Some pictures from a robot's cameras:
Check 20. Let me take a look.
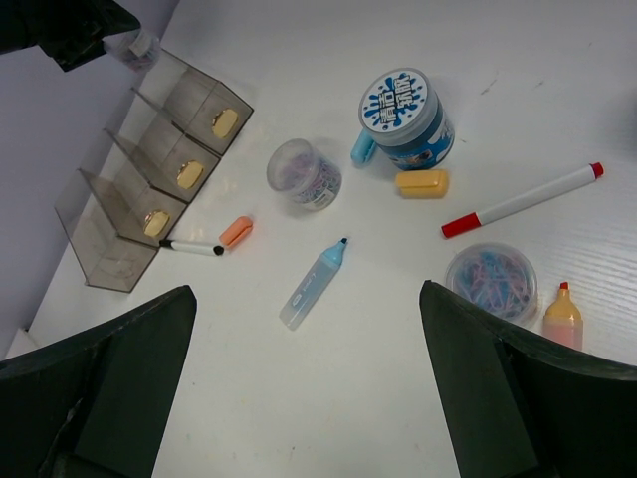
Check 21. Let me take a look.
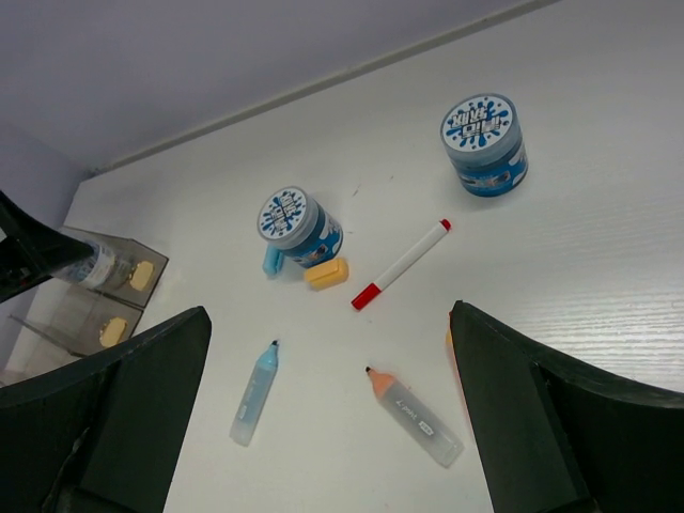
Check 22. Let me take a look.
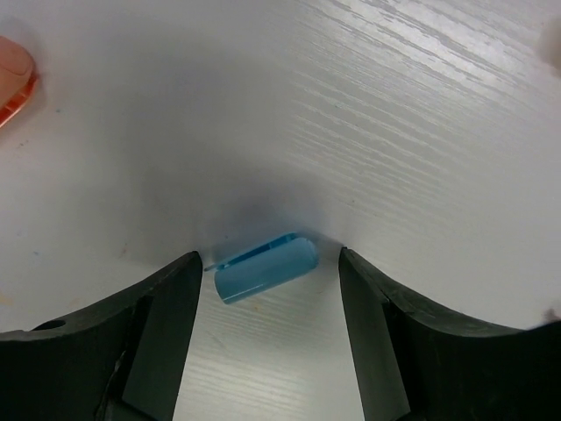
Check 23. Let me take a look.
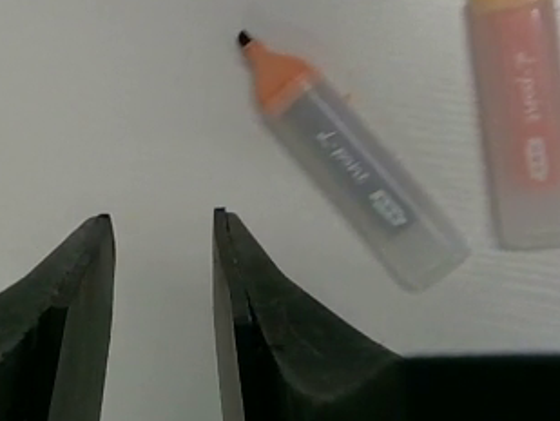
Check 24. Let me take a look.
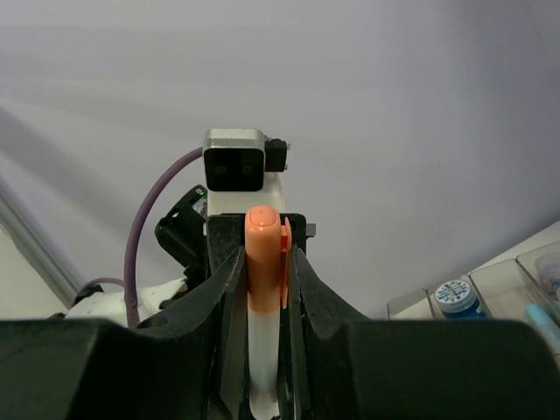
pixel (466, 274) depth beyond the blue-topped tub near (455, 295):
14.0 centimeters
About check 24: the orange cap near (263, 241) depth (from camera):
12.8 centimeters
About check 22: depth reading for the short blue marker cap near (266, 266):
14.2 centimeters
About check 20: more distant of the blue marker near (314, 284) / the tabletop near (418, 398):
the blue marker
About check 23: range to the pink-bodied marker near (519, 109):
22.5 centimeters
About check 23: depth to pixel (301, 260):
25.5 centimeters
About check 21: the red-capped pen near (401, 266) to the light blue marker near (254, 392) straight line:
19.2 centimeters
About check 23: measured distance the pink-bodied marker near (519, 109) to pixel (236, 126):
9.2 centimeters
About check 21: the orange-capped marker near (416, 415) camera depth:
34.2 centimeters
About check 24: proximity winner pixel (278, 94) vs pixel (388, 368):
pixel (388, 368)
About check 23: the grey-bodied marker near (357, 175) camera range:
23.7 centimeters
